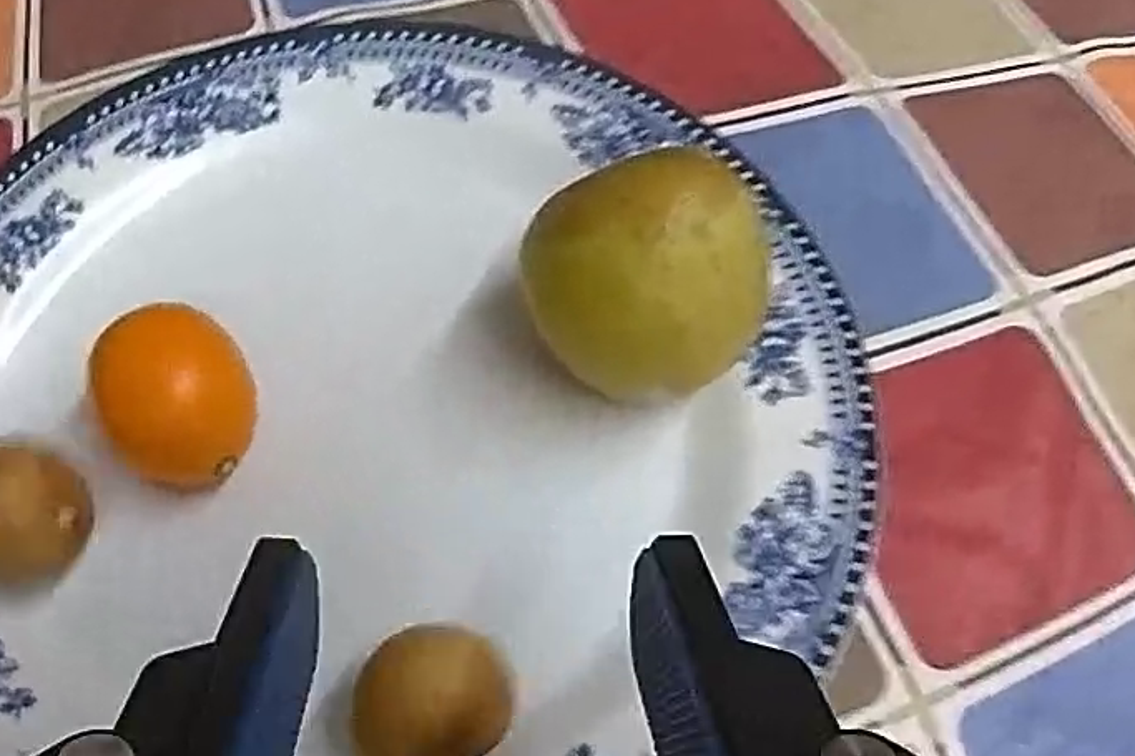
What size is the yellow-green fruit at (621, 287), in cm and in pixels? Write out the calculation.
Actual size ~ 4.6 cm
Endpoints: (530, 318), (767, 239)
Apparent size = sqrt((767 - 530)**2 + (318 - 239)**2) = 250 px
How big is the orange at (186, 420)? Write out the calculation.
Actual size ~ 3.6 cm
Endpoints: (133, 312), (217, 481)
Apparent size = sqrt((217 - 133)**2 + (481 - 312)**2) = 189 px
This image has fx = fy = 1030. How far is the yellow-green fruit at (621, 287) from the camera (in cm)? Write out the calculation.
Distance = focal length * actual size / apparent size = 1030 * 4.6 / 250 = 19.0 cm
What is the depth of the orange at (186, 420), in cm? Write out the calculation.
Distance = focal length * actual size / apparent size = 1030 * 3.6 / 189 = 19.6 cm
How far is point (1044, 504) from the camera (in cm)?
19.1
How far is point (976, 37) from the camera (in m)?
0.281
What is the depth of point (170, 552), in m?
0.190
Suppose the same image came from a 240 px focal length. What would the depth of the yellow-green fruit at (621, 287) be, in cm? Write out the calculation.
Distance = focal length * actual size / apparent size = 240 * 4.6 / 250 = 4.4 cm
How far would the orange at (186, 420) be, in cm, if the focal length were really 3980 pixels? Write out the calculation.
Distance = focal length * actual size / apparent size = 3980 * 3.6 / 189 = 75.8 cm
